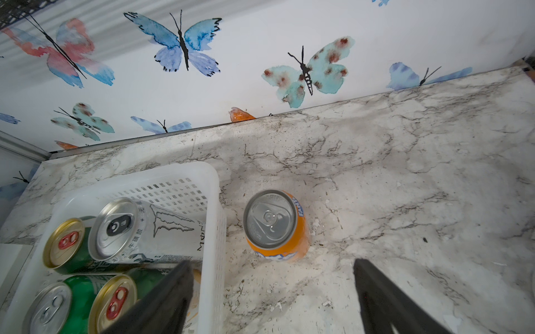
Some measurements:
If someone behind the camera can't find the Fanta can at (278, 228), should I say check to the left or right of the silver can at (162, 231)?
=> right
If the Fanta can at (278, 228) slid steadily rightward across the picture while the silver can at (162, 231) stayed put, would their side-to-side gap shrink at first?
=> no
